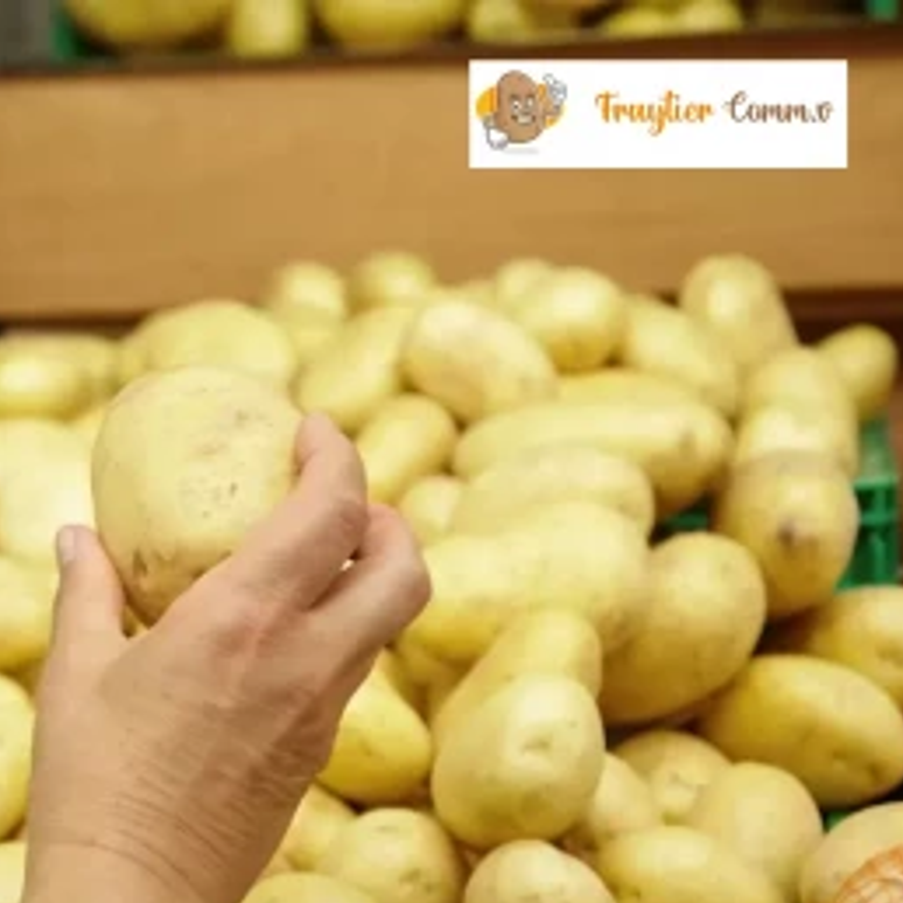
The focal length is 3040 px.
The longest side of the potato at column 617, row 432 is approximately 0.1 metres.
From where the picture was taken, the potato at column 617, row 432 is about 1.2 metres away.
